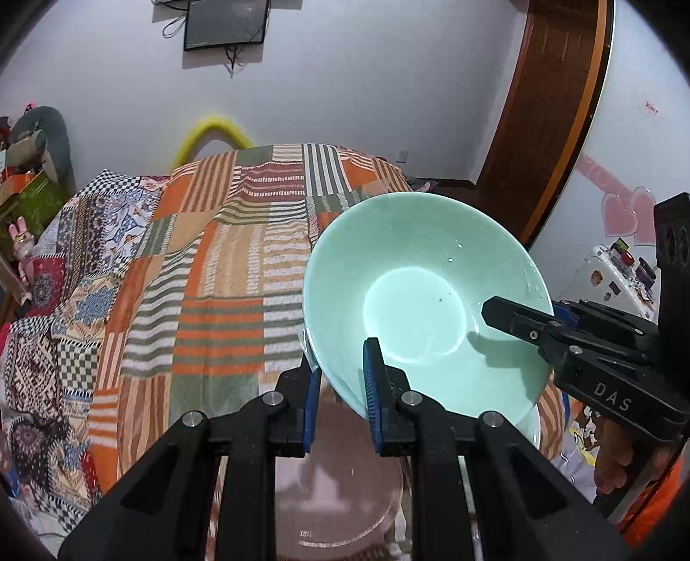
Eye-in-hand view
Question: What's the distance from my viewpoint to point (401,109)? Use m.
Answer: Roughly 1.479 meters

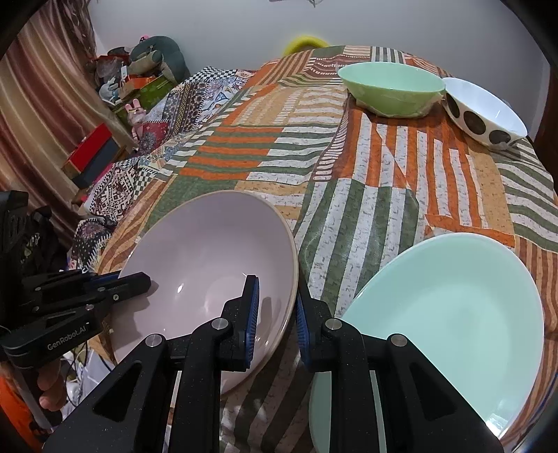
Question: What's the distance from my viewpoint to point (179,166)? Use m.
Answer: Roughly 0.285 meters

